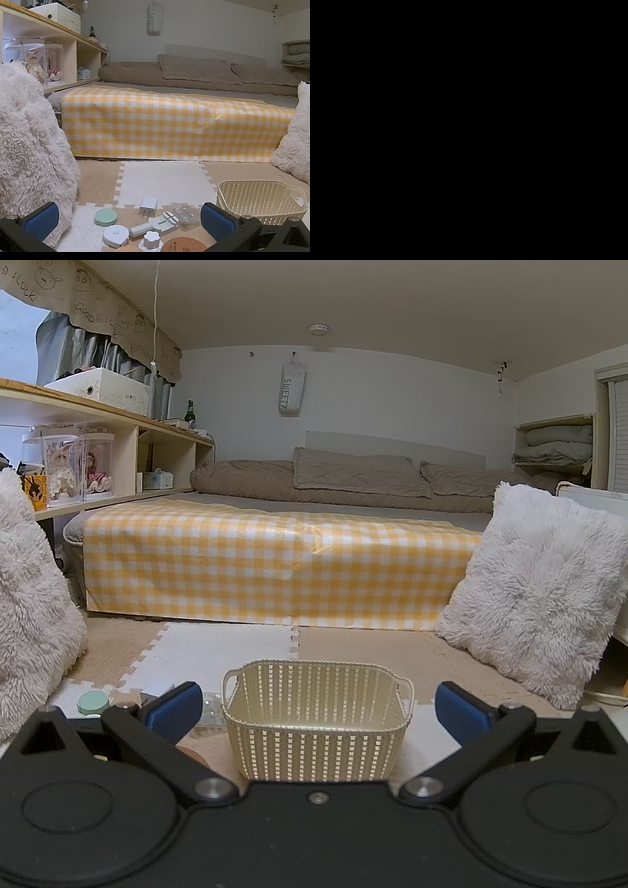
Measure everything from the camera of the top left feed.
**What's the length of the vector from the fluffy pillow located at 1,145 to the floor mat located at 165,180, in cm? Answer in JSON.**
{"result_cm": 48.2}

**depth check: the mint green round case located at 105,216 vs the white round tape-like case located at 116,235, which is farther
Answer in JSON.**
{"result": "mint green round case"}

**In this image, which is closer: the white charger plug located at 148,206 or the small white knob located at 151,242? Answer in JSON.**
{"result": "small white knob"}

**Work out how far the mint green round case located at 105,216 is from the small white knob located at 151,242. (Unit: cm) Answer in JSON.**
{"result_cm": 13.7}

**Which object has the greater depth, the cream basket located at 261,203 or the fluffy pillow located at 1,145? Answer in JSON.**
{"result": "cream basket"}

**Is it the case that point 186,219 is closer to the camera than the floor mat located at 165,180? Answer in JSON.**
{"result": true}

